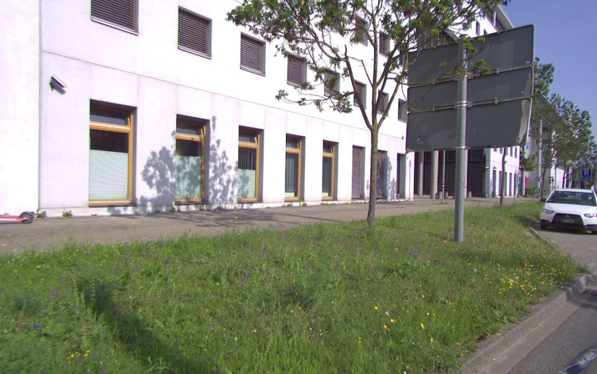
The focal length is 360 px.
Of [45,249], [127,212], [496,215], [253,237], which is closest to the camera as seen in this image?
[45,249]

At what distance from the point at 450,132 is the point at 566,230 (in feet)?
24.7

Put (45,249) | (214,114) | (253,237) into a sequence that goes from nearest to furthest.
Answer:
(45,249), (253,237), (214,114)

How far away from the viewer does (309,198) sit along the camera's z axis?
682 inches

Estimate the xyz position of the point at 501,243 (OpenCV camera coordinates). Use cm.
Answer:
(426, 115, 790)

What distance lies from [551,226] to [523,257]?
30.3 ft

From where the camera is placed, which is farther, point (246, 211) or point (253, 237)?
point (246, 211)

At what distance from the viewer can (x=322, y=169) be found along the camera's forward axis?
59.1ft

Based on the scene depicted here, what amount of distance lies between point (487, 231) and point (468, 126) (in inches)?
116

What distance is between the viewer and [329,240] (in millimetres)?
6945

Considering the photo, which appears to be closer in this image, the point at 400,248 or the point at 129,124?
the point at 400,248

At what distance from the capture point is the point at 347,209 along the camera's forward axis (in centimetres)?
1499

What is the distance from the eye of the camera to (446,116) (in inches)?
363

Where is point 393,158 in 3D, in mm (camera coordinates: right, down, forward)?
(6010, -1769, 23605)

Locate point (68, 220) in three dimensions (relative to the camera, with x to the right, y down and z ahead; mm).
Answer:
(-5495, 779, 8388)

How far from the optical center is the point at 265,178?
15.1 meters

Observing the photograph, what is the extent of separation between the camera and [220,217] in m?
10.3

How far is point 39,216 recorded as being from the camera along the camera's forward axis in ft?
29.1

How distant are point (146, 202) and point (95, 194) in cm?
146

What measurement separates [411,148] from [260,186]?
710 cm

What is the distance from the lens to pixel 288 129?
52.8 ft

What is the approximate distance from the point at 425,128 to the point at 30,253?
8705 mm

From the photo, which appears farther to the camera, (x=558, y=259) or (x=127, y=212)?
(x=127, y=212)
